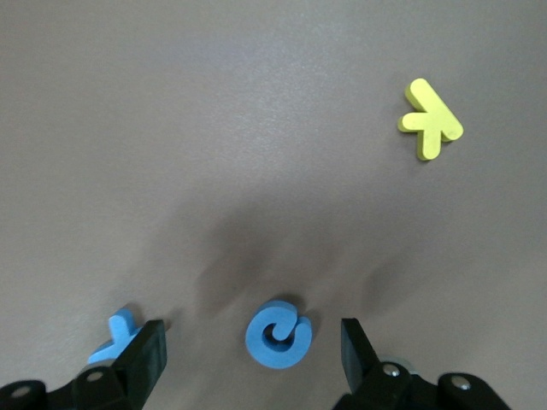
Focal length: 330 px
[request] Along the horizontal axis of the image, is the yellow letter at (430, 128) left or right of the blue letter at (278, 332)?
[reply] Right.
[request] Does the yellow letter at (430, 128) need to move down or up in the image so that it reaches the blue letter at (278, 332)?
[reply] Down.
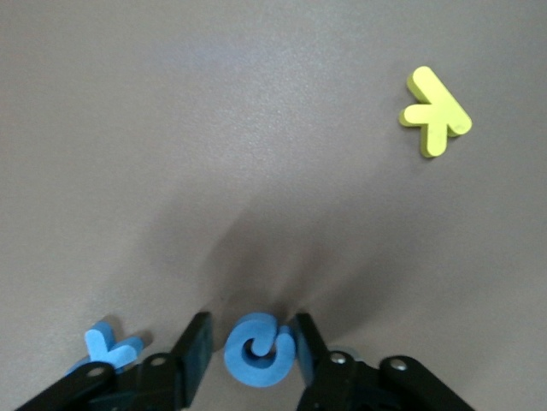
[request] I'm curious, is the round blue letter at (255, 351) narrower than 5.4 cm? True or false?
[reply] True.
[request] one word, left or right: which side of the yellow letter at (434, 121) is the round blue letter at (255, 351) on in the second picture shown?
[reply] Left.
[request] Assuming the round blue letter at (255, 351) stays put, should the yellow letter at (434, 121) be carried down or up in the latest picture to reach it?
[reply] Down.
